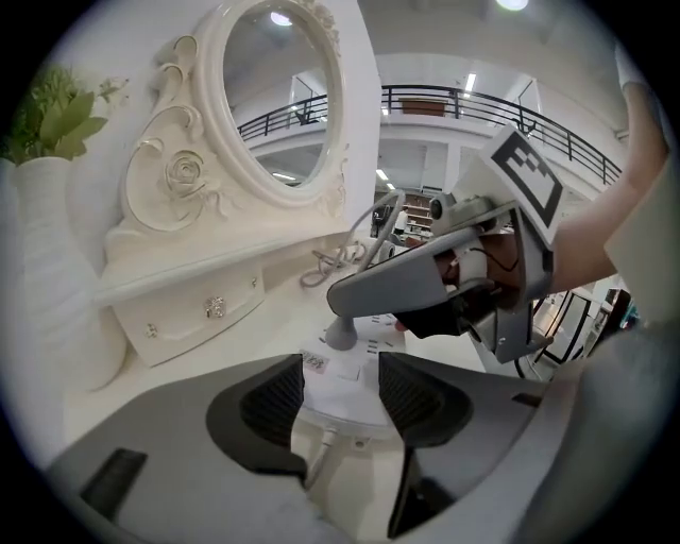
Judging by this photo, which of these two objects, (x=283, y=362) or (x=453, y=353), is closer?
(x=283, y=362)

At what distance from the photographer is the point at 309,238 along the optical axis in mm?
293

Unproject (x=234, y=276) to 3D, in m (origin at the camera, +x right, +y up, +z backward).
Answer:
(-0.120, -0.005, -0.159)

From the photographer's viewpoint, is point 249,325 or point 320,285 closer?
point 249,325

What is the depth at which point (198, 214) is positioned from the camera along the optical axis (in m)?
0.186

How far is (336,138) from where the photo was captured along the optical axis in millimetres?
477

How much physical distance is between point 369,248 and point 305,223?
0.202m

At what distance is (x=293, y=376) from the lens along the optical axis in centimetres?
8.0

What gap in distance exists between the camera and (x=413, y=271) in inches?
3.28

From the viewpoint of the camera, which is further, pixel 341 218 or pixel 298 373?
pixel 341 218

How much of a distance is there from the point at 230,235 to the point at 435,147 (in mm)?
3666

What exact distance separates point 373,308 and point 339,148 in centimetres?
62.3

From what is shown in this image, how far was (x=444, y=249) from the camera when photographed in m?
0.077

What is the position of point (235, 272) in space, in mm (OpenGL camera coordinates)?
(-119, 0, -160)

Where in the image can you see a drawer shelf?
(190, 308)

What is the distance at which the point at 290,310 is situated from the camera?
21.1cm

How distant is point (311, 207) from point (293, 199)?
9.3 cm

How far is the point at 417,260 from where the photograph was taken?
8.2 centimetres
